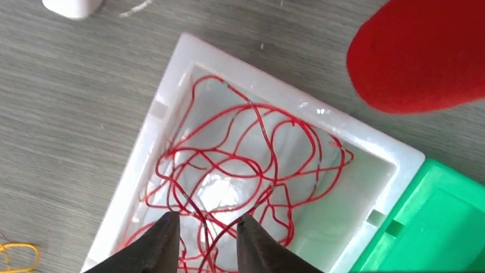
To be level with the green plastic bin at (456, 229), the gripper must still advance 1.6 inches.
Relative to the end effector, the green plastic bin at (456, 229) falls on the right.
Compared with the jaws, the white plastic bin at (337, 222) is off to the right.
